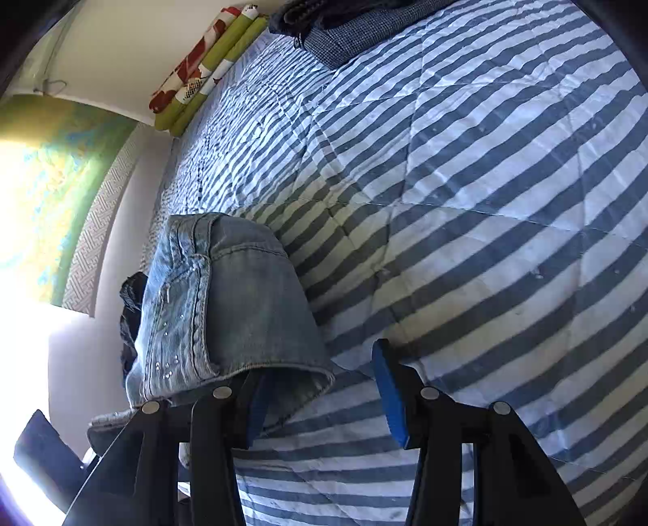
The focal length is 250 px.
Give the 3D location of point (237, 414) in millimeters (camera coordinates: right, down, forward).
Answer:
(-27, 45, 68)

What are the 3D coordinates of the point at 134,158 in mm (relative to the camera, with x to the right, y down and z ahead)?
(-1208, -751, 1127)

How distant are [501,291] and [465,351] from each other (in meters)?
0.033

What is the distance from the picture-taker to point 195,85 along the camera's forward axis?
94.6cm

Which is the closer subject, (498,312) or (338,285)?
(498,312)

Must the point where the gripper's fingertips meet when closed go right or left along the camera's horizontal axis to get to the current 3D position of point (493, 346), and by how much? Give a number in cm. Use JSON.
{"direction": "right", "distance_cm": 7.7}

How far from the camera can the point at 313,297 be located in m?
0.168

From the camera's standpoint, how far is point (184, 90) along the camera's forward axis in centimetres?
95.2

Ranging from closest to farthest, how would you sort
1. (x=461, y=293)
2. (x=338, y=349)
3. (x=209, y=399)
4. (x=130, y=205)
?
(x=209, y=399) < (x=461, y=293) < (x=338, y=349) < (x=130, y=205)

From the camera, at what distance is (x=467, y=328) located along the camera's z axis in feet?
0.329

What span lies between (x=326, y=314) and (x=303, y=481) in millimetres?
131

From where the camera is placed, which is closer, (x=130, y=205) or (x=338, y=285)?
(x=338, y=285)

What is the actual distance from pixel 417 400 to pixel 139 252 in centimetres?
126.6

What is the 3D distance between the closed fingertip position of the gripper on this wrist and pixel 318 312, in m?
0.035

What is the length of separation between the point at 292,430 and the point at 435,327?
125mm

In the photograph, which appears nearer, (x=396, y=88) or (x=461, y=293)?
(x=461, y=293)

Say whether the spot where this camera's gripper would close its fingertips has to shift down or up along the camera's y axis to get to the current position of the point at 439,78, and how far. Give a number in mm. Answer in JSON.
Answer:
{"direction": "up", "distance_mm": 187}

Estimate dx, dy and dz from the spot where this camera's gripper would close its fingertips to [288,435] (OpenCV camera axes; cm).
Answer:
(-2.6, 8.3, 2.8)

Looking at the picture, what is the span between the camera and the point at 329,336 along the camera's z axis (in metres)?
0.152

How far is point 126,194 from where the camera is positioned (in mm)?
1034

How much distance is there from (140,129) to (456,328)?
2.097 m

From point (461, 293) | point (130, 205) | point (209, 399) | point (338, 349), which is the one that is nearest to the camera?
point (209, 399)

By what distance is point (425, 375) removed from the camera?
4.29 inches

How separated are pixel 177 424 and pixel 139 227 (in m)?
1.344

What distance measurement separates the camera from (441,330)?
0.358 feet

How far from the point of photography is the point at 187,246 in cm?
13.9

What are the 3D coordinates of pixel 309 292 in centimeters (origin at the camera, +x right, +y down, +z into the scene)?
(-0.9, 1.1, 17.0)
